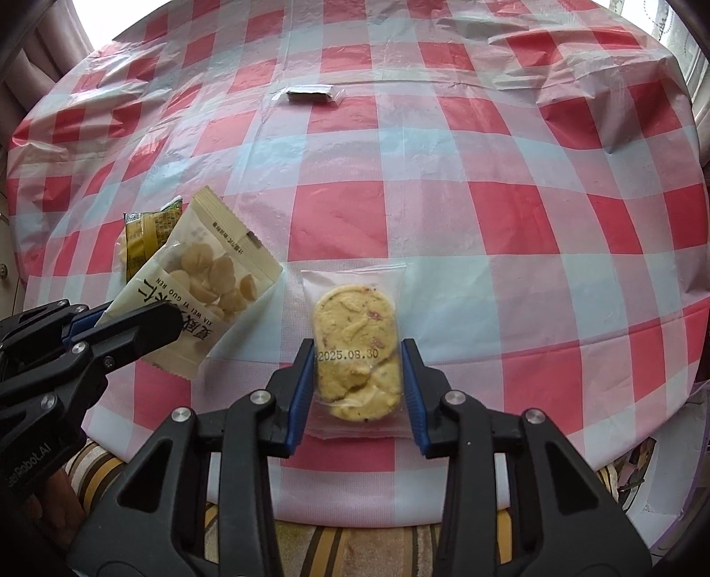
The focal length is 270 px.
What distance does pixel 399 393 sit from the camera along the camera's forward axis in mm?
104

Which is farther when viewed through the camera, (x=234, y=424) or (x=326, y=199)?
(x=326, y=199)

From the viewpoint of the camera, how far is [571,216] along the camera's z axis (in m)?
0.150

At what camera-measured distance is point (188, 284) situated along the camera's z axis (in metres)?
0.100

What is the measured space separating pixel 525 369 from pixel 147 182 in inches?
12.99

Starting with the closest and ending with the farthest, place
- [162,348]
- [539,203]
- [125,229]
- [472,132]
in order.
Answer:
[162,348]
[125,229]
[539,203]
[472,132]

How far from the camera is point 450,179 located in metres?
0.164

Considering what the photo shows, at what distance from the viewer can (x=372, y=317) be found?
0.116 metres

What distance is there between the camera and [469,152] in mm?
173

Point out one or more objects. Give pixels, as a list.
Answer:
- clear cookie packet (355, 350)

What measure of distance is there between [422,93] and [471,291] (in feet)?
0.610

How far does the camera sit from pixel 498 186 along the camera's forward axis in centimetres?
16.1

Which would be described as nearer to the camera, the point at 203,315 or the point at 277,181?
the point at 203,315

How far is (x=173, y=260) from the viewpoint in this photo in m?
0.094

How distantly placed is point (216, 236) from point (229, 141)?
0.469ft

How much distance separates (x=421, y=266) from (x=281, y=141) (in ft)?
0.472

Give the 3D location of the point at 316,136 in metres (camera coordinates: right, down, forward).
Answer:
(-0.033, -0.106, 0.188)

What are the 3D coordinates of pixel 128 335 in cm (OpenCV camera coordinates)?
(-8.6, 2.2, 7.3)
